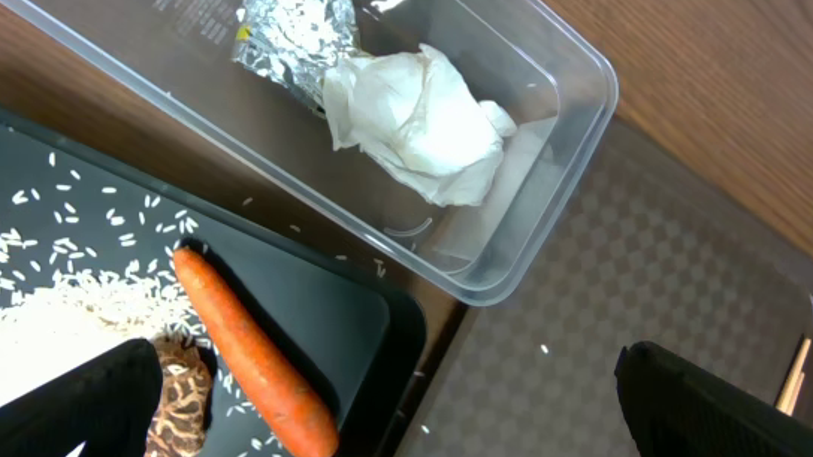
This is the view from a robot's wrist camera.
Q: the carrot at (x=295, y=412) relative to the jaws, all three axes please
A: Looks like 51 millimetres left, 141 millimetres down and 106 millimetres forward.
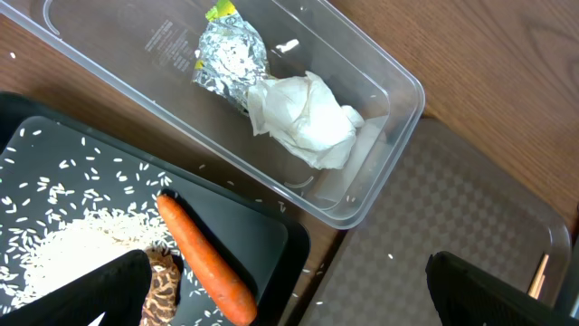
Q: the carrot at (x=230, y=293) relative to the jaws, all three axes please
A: Looks like 52 millimetres left, 140 millimetres down and 106 millimetres forward.
